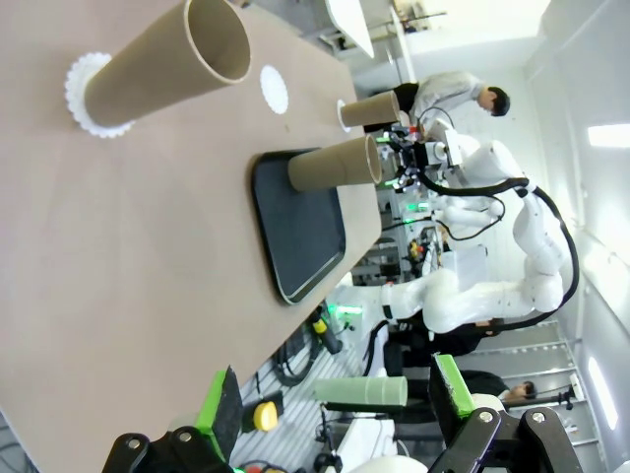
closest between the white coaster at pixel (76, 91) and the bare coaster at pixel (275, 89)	The white coaster
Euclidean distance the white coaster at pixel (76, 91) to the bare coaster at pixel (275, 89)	42.6 centimetres
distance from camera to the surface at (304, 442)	87.4 centimetres
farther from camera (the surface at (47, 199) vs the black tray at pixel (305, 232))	The black tray at pixel (305, 232)
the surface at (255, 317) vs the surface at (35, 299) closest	The surface at (35, 299)
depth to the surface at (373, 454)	116.8 centimetres
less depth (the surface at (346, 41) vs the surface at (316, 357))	The surface at (316, 357)
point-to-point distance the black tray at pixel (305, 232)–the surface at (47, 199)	49.7 centimetres
